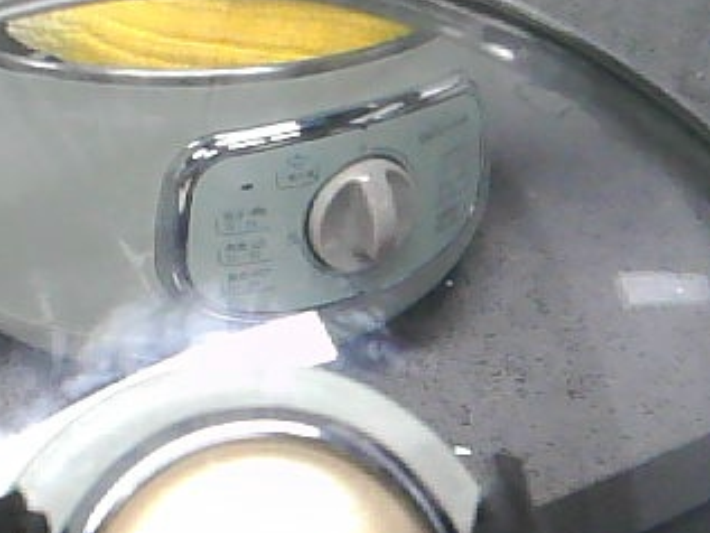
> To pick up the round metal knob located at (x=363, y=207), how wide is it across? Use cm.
4.1
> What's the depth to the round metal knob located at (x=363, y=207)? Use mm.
365
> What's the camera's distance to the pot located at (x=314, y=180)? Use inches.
13.9
